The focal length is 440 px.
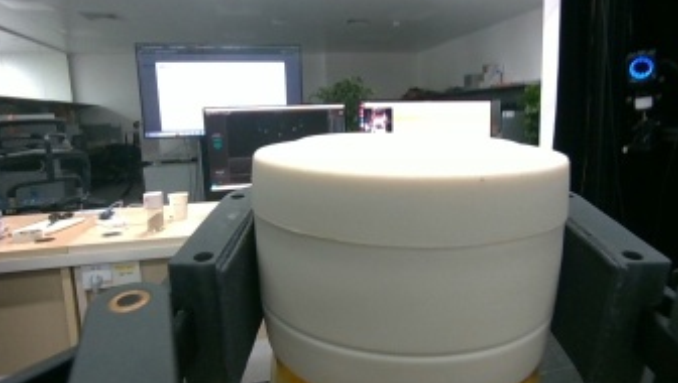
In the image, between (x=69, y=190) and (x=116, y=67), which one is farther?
(x=116, y=67)

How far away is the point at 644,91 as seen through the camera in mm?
1040

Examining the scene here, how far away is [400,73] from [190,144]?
2.770 m

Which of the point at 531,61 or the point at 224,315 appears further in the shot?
the point at 531,61

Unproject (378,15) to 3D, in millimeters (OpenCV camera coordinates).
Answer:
(377, -1677, 4119)

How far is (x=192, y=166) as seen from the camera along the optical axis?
3.608 meters

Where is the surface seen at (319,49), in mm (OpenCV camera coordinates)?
(-214, -1635, 5034)

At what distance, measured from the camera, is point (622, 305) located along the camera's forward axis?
6.6cm

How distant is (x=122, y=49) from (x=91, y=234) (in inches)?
140.76

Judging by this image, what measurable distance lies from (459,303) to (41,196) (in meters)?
2.156

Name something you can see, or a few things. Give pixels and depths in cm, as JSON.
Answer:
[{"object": "white lid", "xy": [410, 263], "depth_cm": 5.9}]

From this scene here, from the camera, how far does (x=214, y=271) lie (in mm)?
70

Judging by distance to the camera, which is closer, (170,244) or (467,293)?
(467,293)

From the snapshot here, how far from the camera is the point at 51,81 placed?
418.9 centimetres

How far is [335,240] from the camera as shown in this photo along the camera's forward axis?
0.061 m

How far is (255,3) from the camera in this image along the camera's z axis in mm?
3824

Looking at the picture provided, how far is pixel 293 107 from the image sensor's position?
1780mm

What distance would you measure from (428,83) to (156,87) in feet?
10.846
